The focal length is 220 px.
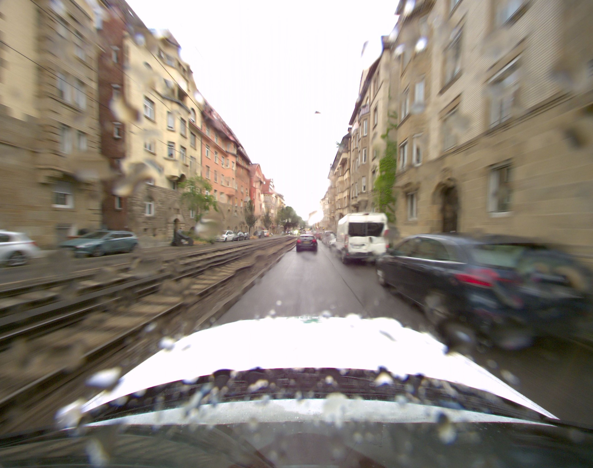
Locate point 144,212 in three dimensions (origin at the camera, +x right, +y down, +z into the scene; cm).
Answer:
(-1542, -196, 2189)

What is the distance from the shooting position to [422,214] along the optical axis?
1315cm

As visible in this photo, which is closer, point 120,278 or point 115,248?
point 120,278

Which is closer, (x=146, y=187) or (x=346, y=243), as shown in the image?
(x=346, y=243)

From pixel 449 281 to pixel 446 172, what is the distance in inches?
381

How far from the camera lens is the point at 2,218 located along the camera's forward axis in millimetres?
11815

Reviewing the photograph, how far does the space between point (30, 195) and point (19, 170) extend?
140cm

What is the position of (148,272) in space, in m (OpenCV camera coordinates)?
(-5.28, 1.37, 7.72)

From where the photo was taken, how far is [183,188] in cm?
2399

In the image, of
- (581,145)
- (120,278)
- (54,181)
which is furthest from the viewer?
(54,181)

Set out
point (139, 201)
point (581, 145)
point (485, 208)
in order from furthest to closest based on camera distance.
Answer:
point (139, 201), point (485, 208), point (581, 145)

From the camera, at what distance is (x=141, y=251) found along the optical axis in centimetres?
1625

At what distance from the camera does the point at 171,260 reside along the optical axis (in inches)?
445

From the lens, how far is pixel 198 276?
7791mm

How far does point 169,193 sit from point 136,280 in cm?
2311

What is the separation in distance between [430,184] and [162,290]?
13.3 m

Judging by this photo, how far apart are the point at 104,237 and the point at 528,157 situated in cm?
1950

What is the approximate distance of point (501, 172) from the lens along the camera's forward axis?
9148mm

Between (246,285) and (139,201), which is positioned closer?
(246,285)

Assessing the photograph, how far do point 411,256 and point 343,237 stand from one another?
6.16m

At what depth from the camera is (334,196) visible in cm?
5833

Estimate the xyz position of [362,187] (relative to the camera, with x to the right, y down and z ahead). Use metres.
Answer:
(7.28, -5.20, 26.00)

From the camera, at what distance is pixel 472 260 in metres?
2.99
